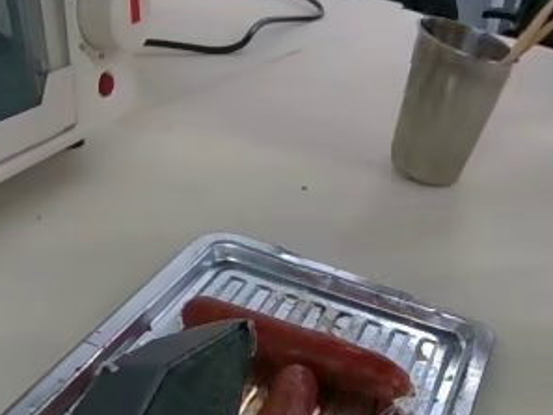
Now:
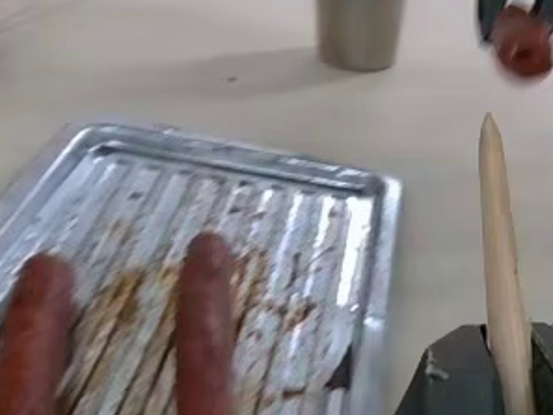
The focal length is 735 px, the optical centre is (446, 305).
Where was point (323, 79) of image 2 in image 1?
[392, 196]
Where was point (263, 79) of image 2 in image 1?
[337, 193]
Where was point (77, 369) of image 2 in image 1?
out of view
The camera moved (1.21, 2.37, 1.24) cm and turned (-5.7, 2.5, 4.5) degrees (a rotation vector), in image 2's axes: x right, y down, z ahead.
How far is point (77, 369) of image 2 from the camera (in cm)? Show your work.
Match in image 1: out of view, so can't triangulate
Depth by eye ~ 21.5 cm
